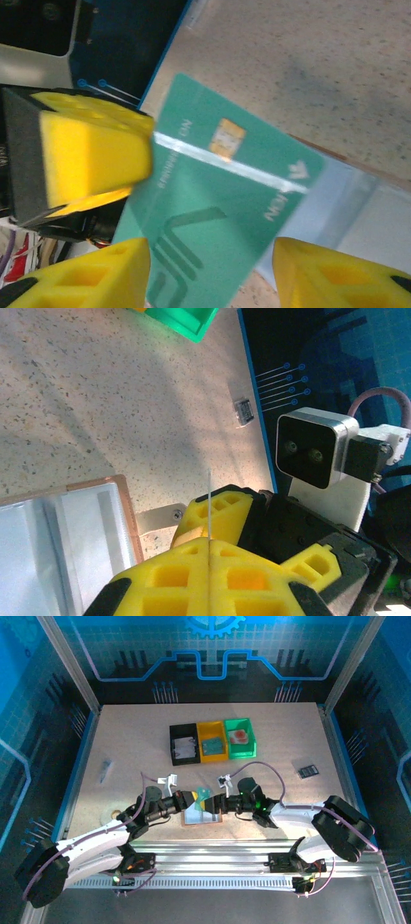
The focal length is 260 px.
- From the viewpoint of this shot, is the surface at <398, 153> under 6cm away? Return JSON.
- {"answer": false}
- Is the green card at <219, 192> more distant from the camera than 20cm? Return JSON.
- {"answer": false}
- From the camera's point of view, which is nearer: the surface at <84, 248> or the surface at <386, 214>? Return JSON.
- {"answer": "surface at <386, 214>"}
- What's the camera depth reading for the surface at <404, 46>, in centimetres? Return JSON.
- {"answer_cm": 16.4}
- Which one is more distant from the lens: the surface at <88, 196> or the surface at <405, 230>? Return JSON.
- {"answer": "surface at <405, 230>"}
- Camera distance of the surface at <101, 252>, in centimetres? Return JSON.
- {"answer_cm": 7.8}
